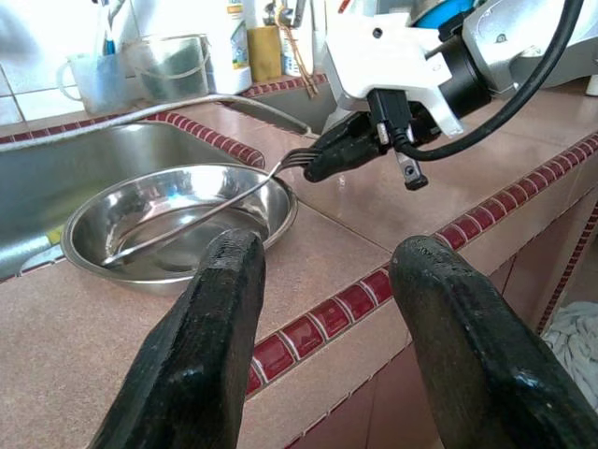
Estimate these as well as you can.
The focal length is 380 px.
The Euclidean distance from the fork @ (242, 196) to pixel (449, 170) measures 8.0 inches.
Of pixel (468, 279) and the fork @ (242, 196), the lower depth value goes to pixel (468, 279).
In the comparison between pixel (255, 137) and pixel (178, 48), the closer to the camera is pixel (255, 137).
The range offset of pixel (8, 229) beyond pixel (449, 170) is 5.2 inches.
